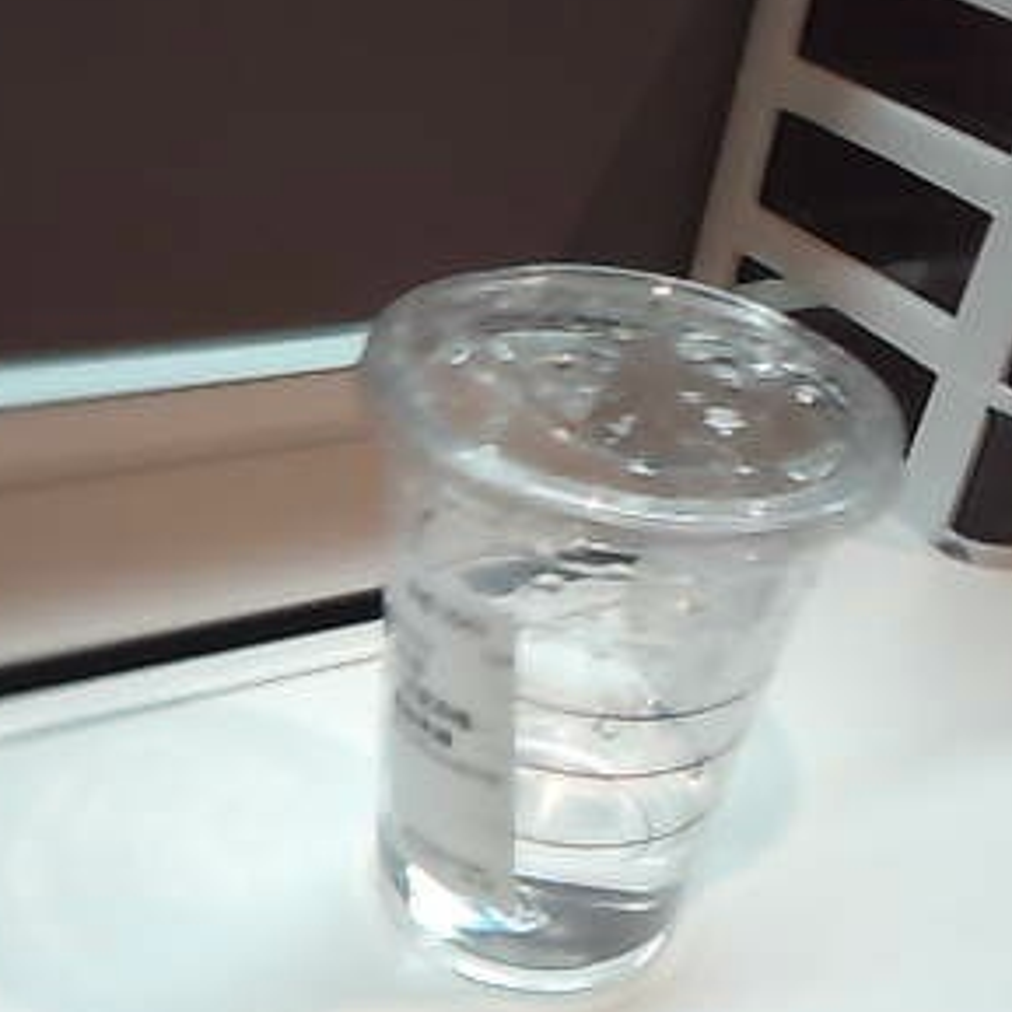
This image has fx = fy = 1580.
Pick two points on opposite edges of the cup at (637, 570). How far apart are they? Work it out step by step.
Real span ≈ 13.6 cm
Endpoints: (629, 271), (649, 957)
Span in the image = √((649 − 629)² + (957 − 271)²) = 686 px
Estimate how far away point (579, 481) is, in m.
0.245
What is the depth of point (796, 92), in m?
0.511
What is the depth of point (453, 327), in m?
0.276
